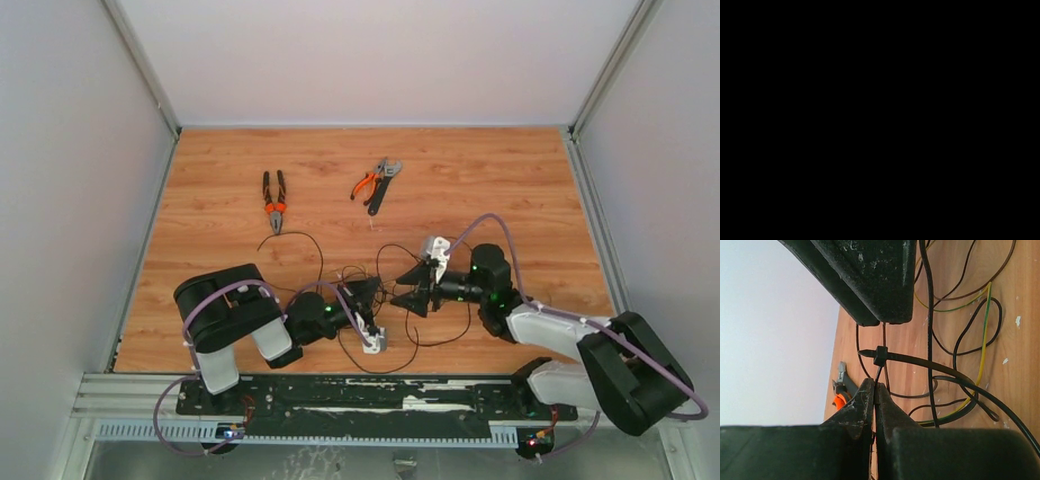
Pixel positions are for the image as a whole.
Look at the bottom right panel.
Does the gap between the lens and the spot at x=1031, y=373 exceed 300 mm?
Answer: no
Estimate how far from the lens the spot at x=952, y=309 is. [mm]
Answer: 205 mm
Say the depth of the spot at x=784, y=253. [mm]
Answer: 662 mm
